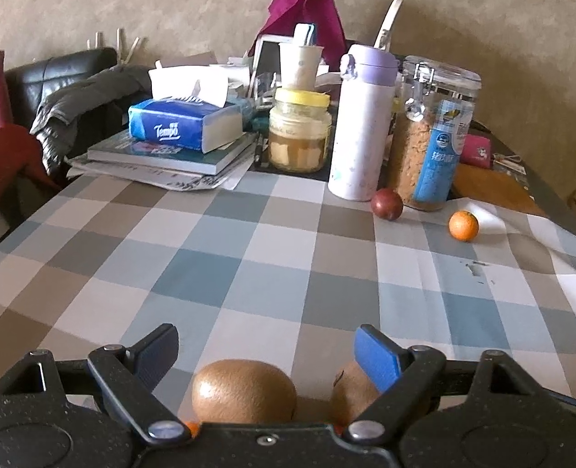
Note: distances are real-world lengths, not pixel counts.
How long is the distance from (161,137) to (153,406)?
1.575ft

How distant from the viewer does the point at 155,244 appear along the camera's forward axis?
1.041 ft

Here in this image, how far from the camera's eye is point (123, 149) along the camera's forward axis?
0.47m

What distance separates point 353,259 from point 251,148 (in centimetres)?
29.5

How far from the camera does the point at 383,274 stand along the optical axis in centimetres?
30.9

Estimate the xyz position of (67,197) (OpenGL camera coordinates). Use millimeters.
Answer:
(-289, 51, -381)

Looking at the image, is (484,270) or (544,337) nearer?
(544,337)

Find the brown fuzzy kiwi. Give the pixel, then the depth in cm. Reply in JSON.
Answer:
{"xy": [243, 391], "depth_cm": 15.4}

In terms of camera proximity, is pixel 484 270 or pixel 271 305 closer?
pixel 271 305

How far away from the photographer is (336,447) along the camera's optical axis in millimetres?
54

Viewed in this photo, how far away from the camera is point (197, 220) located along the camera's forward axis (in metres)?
0.36

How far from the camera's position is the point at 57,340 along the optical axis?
0.21 metres

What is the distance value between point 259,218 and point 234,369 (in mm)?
223

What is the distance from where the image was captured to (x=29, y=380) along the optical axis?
0.07m

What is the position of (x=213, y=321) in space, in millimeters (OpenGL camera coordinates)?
(-56, -66, -246)

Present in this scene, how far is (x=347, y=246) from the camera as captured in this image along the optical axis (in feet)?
1.12

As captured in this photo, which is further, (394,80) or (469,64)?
(469,64)

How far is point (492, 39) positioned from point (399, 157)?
1290 millimetres
